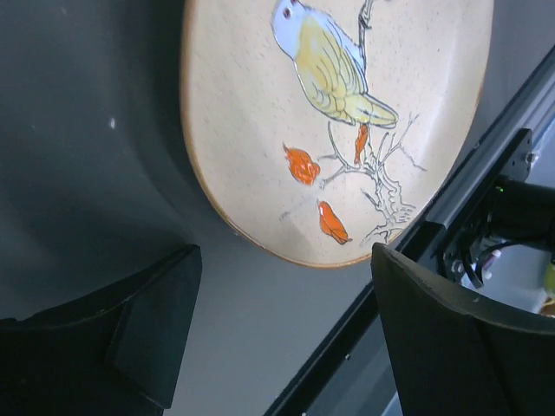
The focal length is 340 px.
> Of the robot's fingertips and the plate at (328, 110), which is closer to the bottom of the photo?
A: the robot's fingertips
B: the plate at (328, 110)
A
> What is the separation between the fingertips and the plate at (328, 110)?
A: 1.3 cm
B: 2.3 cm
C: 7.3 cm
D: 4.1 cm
C
